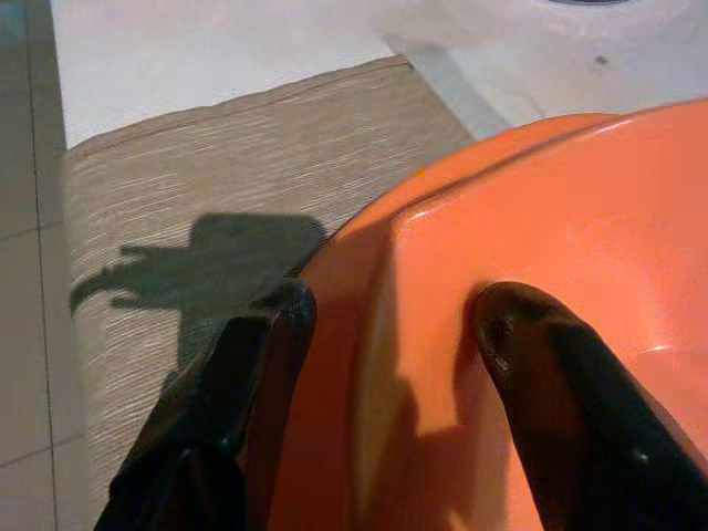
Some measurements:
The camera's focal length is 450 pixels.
closest to lens, the spot at (422, 285) or the spot at (173, 146): spot at (422, 285)
far object the spot at (614, 367) vs the spot at (115, 420): spot at (115, 420)
depth order the spot at (500, 101) vs the spot at (402, 349) - farther: spot at (500, 101)
measured depth of the spot at (481, 279) (millimeters): 106
